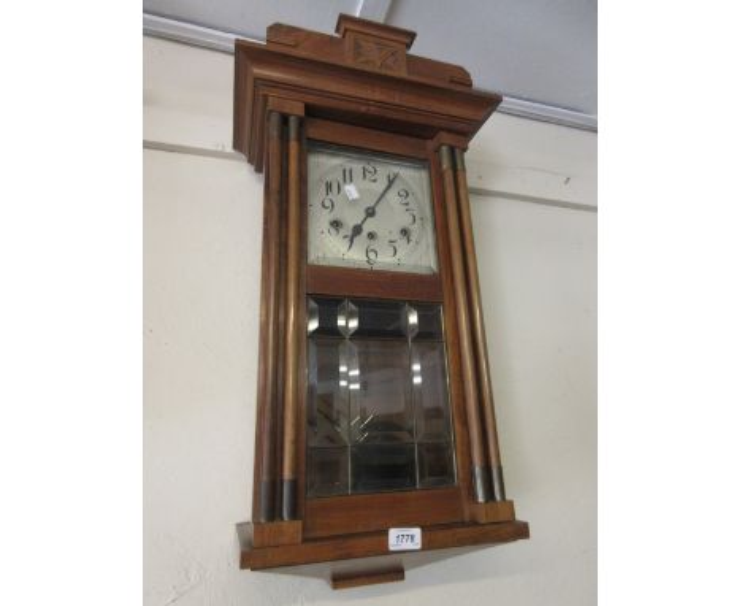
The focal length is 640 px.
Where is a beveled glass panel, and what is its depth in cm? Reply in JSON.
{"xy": [328, 391], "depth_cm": 80.6}
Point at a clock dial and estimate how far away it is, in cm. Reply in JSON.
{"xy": [370, 211], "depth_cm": 90.1}
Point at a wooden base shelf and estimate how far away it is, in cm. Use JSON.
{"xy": [371, 543], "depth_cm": 75.2}
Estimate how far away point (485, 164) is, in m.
1.216
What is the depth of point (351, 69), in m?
0.847
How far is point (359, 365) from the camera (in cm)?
83.1
